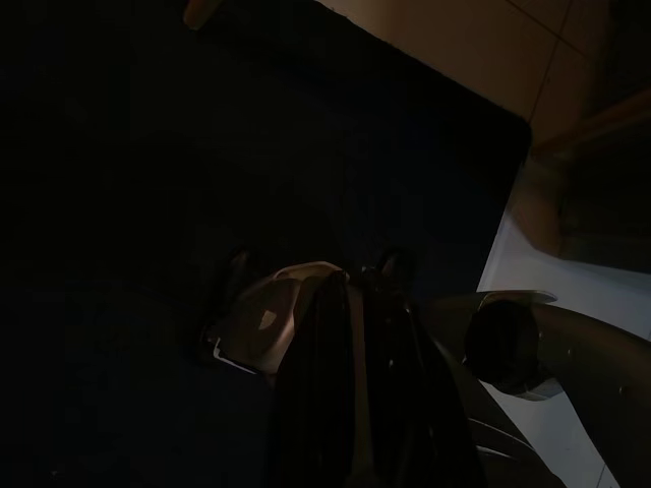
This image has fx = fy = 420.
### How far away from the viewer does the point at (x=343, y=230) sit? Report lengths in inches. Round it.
29

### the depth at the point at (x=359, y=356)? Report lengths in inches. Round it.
3

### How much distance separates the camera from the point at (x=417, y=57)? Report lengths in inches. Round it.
30

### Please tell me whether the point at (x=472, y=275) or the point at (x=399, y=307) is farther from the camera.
point at (x=472, y=275)

